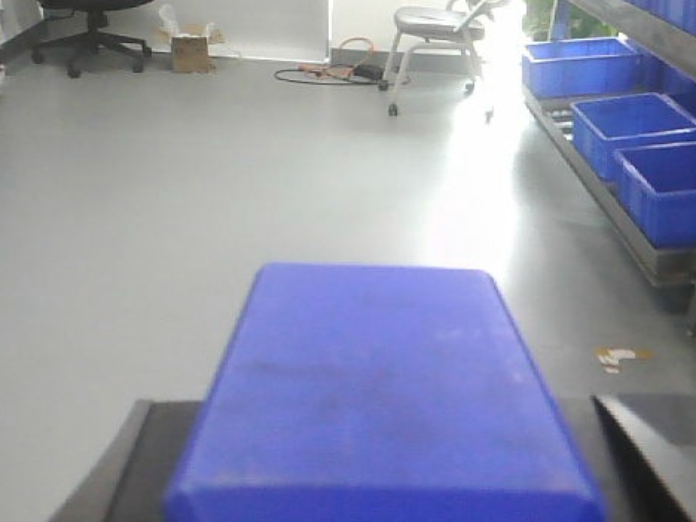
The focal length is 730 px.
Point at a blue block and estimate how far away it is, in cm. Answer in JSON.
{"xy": [381, 472], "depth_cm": 7.4}
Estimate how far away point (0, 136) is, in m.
2.980
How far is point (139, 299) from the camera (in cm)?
196.4
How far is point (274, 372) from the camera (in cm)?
9.2
